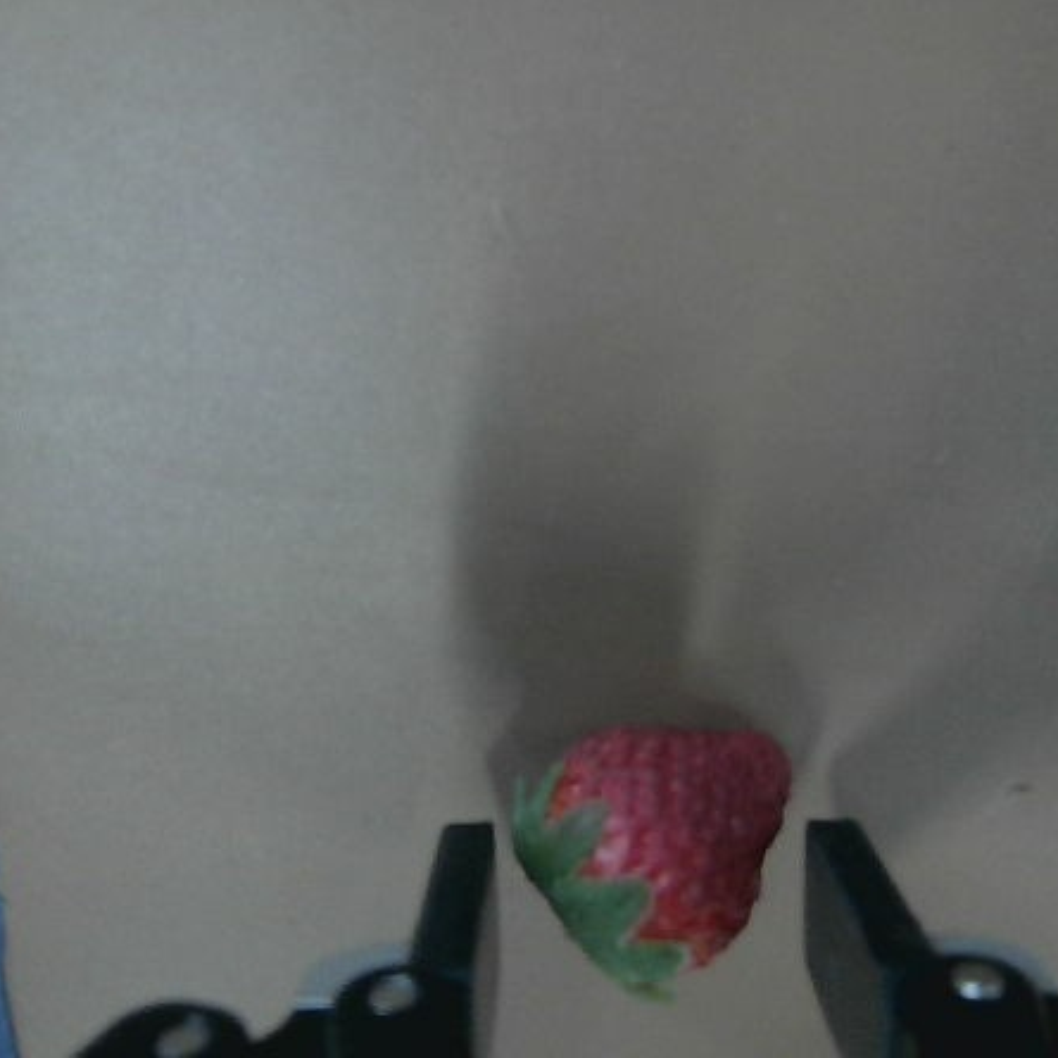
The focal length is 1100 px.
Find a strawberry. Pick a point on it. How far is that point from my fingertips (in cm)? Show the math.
Where the fingertips would meet: at (650, 889), depth ≈ 16.0 cm
Strawberry: at (645, 833), depth ≈ 12.9 cm
Forward = object depth - fingertip depth = 12.9 - 16.0 = -3.1 cm
Right of the fingertips ≈ -0.3 cm
Down from the fingertips ≈ -1.8 cm
Total distance = sqrt(forward^2 + right^2 + down^2) = sqrt((-3.1)^2 + (-0.3)^2 + (-1.8)^2) = 3.6 cm
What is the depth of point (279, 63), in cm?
11.3
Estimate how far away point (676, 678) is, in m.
0.148
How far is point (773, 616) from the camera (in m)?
0.143
